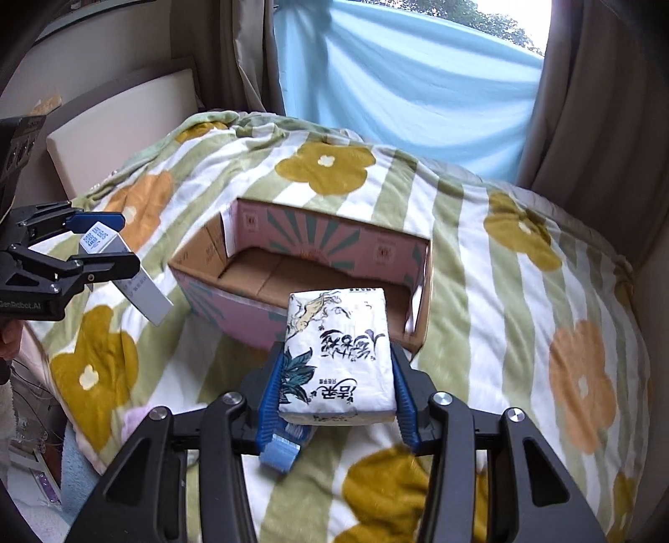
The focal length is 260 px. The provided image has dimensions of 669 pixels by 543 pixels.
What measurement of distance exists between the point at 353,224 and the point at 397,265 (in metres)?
0.080

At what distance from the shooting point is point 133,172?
45.0 cm

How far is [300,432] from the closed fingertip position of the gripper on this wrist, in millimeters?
163

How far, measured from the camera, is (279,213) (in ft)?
1.140

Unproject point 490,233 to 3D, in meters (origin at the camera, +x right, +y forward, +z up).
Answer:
(0.326, 0.467, 0.108)

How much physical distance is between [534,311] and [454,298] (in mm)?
164

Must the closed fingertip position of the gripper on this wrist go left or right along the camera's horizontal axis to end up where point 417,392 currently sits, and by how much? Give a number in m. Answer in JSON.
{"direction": "right", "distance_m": 0.026}

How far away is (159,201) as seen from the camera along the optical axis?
43.5 cm

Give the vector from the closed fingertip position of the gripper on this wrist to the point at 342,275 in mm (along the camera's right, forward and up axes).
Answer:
(7, 247, 48)

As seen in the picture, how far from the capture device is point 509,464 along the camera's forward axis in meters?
0.045

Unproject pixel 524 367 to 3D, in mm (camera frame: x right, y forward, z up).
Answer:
(269, 281, -119)

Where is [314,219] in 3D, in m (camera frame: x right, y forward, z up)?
(-0.030, 0.338, 0.086)

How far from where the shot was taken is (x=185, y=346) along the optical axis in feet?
0.966

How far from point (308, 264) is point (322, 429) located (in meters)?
0.236

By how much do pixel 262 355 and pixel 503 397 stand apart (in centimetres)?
30.6

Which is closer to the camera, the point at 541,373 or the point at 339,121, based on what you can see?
the point at 541,373

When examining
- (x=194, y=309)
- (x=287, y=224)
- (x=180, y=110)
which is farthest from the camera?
(x=180, y=110)

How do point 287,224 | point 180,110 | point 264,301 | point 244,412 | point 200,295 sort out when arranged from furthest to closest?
point 180,110, point 287,224, point 200,295, point 264,301, point 244,412

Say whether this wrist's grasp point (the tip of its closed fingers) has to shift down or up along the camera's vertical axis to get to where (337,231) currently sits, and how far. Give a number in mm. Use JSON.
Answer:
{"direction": "up", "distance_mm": 107}

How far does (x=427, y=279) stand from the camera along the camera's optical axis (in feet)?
0.838

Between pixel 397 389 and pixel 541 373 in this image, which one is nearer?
pixel 397 389

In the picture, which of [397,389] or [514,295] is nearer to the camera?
[397,389]

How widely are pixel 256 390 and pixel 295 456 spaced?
19.1cm

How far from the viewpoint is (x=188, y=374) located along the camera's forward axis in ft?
0.904

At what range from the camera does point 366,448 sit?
9.11 inches

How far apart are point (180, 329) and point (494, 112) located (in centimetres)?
108.3

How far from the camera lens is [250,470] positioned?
8.38 inches
